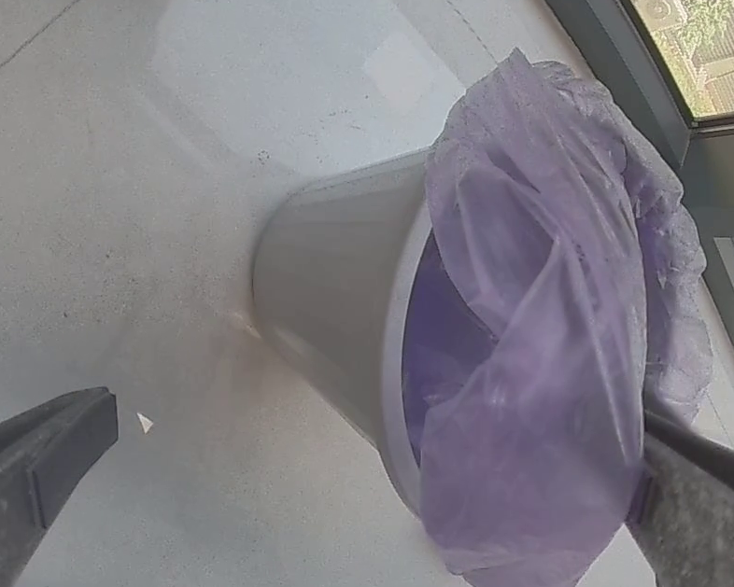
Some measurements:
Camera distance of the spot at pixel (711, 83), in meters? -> 0.560
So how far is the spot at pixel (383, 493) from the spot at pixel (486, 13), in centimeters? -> 51.8
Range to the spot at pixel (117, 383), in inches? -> 13.6
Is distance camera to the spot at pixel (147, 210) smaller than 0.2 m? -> Nope.
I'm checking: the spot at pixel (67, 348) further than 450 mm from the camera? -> Nope.
